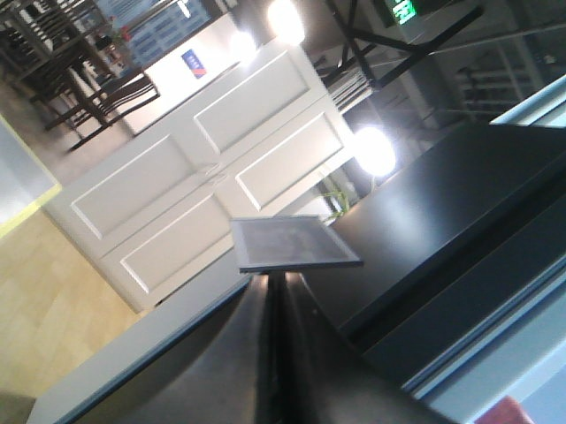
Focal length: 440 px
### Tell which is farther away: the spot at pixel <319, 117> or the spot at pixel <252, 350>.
the spot at pixel <319, 117>

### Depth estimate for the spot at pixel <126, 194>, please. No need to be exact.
about 9 ft

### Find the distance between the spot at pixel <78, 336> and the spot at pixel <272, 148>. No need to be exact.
about 5 ft

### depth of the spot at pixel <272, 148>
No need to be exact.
about 9 ft

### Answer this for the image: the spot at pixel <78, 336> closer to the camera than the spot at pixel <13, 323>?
no

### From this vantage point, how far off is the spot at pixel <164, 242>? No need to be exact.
about 8 ft

